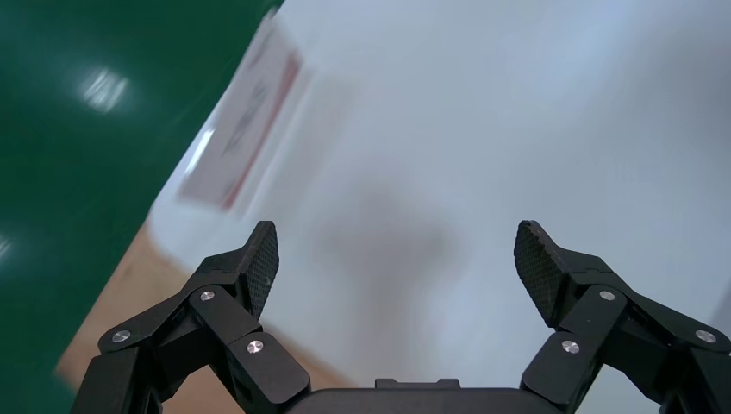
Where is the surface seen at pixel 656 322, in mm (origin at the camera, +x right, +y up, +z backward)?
(75, -29, -96)

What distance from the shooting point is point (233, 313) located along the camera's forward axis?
0.097 meters

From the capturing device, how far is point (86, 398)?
75 mm

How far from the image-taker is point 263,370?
0.079 metres

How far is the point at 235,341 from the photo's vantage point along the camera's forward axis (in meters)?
0.088

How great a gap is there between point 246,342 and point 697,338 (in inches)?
4.26

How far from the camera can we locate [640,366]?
0.099 metres

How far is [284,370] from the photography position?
0.261 feet

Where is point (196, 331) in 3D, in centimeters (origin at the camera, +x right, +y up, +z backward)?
(-4.5, -3.2, -9.9)

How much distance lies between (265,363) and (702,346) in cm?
10.2

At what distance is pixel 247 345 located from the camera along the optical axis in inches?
3.39

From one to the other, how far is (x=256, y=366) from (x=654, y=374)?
101mm

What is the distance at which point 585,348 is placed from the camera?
0.084m

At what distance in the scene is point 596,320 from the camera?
0.305ft

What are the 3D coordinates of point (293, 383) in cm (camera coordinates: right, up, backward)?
(-1.5, -3.5, -7.6)
